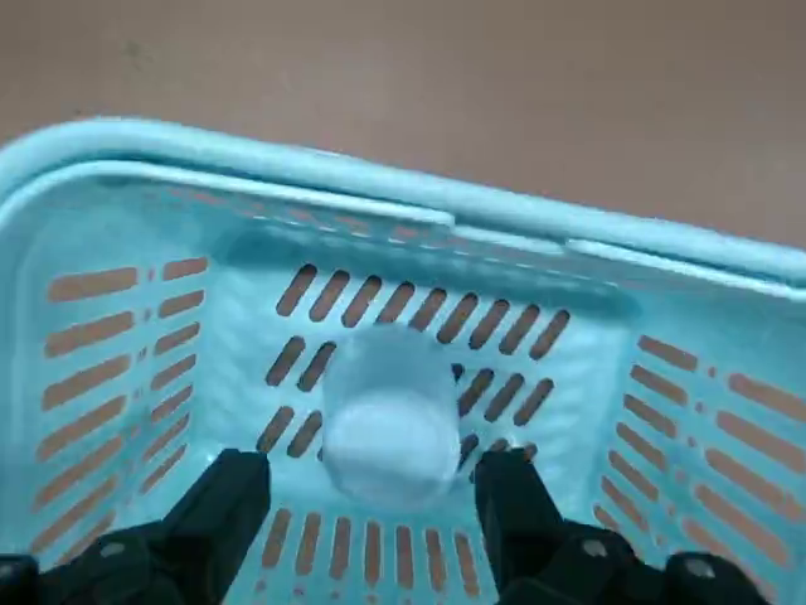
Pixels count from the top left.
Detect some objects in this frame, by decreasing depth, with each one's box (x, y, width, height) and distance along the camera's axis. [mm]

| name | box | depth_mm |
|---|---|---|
| light blue plastic basket | [0, 120, 806, 484] | 220 |
| clear plastic cup | [322, 324, 138, 186] | 199 |

